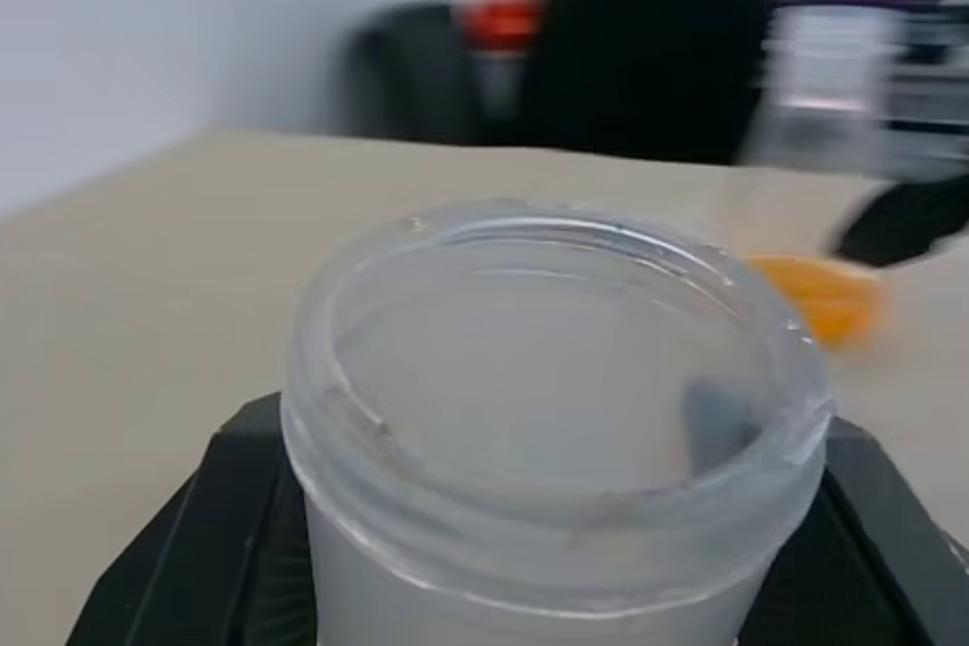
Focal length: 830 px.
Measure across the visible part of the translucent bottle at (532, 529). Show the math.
Actual size: about 3.9 cm
Edges: (311, 529), (793, 529)
Size in pixels = 793 - 311 = 482 px
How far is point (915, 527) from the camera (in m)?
0.07
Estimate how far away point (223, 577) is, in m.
0.06
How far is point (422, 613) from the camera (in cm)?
6.3
